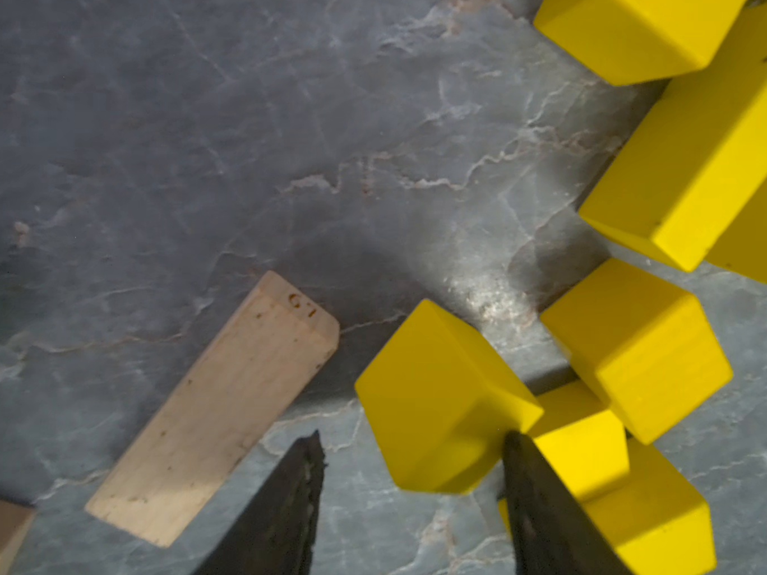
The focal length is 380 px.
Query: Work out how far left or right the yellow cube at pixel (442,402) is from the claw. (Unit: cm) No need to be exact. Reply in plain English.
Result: My estimate is 1 centimetre right.
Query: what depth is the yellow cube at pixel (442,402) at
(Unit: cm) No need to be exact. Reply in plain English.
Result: The depth is 8 centimetres.
